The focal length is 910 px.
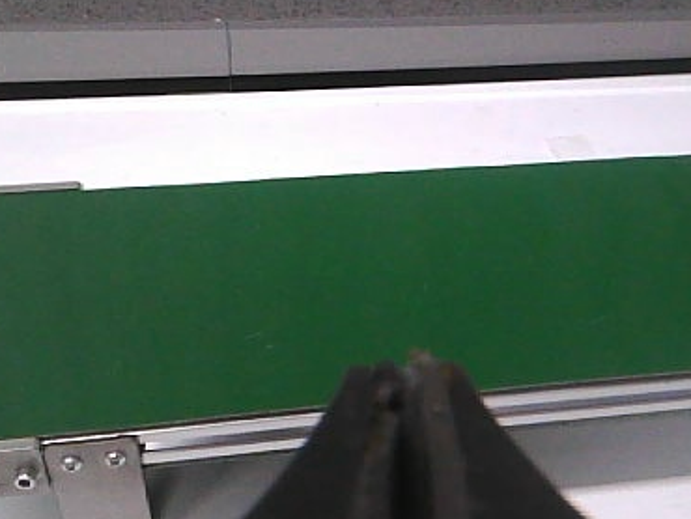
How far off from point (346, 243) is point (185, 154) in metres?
0.206

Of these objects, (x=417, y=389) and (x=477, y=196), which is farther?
(x=477, y=196)

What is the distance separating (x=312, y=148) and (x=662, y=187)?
237mm

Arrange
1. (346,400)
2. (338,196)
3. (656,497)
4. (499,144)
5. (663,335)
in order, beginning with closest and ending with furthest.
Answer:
(346,400)
(663,335)
(656,497)
(338,196)
(499,144)

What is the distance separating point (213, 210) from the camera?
1.476 feet

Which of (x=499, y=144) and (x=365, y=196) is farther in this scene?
(x=499, y=144)

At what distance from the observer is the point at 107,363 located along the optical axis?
0.377 metres

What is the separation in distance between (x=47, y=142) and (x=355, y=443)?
0.554 meters

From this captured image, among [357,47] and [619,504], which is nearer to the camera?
[619,504]

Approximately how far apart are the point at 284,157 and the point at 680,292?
0.282 meters

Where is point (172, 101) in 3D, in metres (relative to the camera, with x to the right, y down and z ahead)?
(-0.121, -0.111, 0.648)

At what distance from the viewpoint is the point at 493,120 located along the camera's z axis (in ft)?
2.097

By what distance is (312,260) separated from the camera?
1.396 feet

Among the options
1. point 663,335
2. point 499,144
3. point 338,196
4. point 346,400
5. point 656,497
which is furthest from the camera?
point 499,144

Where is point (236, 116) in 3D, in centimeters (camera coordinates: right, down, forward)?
(-7.6, -9.9, 63.6)

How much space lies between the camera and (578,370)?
37.7 centimetres

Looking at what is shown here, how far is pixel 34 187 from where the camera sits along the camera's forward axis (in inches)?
18.11

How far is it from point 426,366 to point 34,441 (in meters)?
0.272

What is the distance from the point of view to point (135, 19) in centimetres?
61.2

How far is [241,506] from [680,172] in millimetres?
281

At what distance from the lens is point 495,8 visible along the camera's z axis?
0.630 metres

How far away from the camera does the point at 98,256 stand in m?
0.424

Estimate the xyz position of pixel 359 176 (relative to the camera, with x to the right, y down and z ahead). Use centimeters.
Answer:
(0.7, -4.3, 47.3)
